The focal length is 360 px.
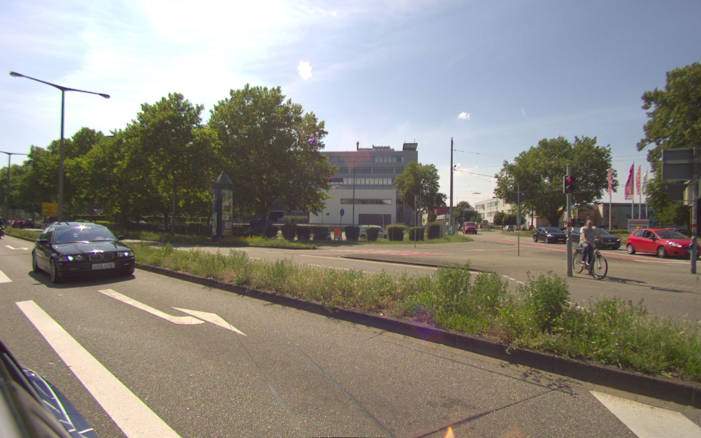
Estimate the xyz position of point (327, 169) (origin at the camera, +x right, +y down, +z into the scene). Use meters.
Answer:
(-1.96, -5.21, 40.61)

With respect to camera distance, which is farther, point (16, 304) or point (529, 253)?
point (529, 253)

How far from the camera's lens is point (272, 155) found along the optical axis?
1387 inches

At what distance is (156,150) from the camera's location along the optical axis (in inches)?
1194

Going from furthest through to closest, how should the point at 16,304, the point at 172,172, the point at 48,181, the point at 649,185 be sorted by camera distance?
the point at 649,185
the point at 48,181
the point at 172,172
the point at 16,304

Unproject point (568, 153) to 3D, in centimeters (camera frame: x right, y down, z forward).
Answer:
(4820, -1349, 7870)

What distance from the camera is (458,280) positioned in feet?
32.9

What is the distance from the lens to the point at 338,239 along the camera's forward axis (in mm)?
30077

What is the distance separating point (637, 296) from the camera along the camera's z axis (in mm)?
7975

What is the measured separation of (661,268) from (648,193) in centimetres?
5428

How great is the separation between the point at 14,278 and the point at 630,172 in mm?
75896

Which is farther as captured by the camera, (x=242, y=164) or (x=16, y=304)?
(x=242, y=164)

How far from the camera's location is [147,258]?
11.5 m

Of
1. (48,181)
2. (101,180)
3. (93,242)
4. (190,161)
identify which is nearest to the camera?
(93,242)

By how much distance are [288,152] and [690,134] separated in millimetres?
47201

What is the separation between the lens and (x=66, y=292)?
7.70m

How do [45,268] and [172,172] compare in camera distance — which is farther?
[172,172]

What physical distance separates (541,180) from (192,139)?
236 feet

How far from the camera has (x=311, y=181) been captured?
40369mm

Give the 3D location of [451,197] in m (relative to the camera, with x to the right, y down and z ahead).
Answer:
(11.06, -2.03, 37.70)

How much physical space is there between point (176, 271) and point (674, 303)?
11.2m

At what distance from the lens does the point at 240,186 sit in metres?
33.9

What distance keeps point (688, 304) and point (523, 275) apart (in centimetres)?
474
